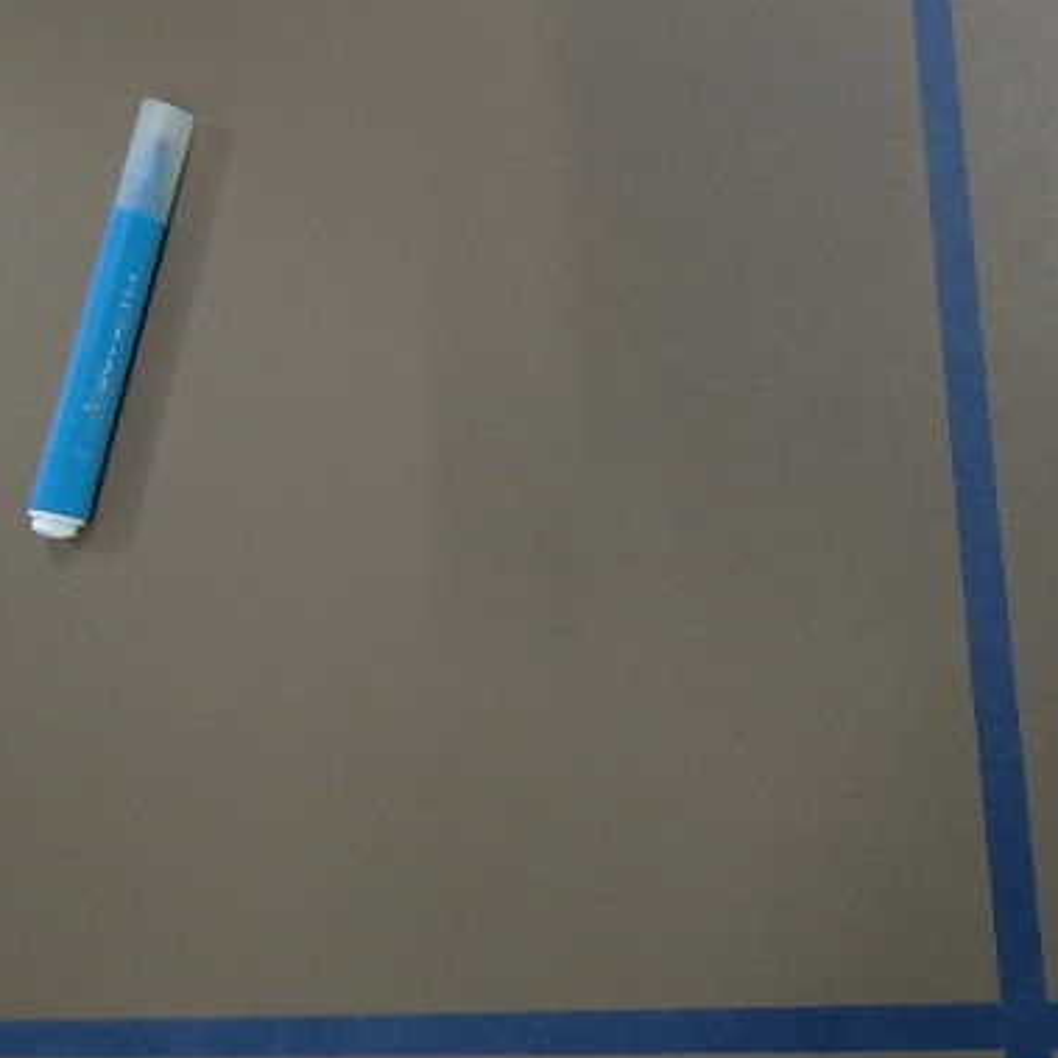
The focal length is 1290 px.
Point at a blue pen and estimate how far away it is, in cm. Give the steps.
Location: (71, 473)
Edges: (52, 536), (173, 106)
Span in the image = √((173 − 52)² + (536 − 106)²) = 447 px
Real span ≈ 13.3 cm
Depth = focal length × real span / span in the image = 1290 × 13.3 / 447 = 38.4 cm
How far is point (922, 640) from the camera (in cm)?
31.1
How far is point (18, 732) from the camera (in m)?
0.367
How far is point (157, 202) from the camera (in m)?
0.384
